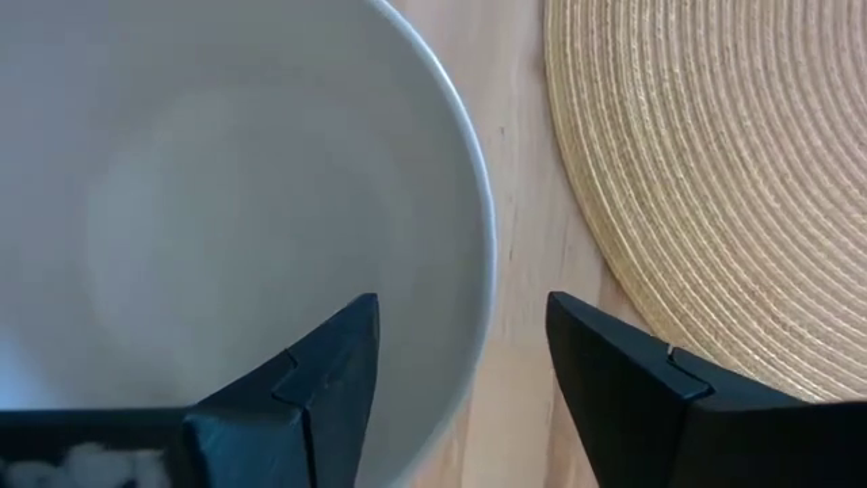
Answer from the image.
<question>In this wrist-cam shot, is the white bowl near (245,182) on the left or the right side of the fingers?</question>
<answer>left</answer>
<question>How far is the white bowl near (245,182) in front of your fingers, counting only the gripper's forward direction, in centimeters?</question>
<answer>7.2 centimeters</answer>
